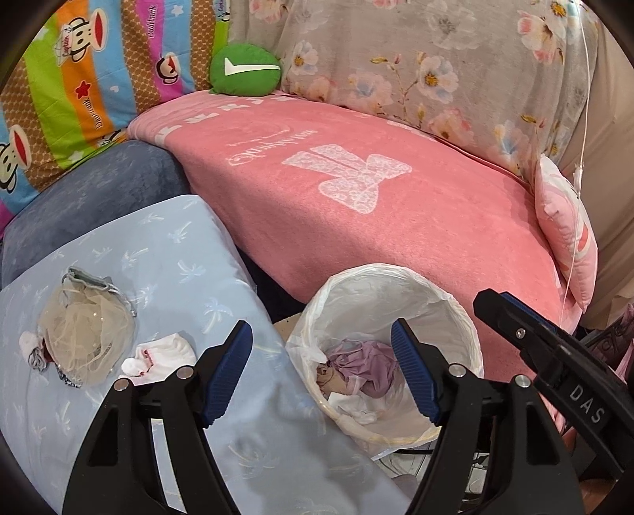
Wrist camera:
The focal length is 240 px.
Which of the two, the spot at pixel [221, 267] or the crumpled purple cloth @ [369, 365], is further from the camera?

crumpled purple cloth @ [369, 365]

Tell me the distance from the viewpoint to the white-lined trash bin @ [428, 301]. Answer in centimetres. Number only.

34.8

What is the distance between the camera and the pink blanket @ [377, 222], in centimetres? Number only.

38.2

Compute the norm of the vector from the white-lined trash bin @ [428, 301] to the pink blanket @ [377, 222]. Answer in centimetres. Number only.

15.0

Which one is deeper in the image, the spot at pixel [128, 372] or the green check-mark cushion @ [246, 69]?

green check-mark cushion @ [246, 69]

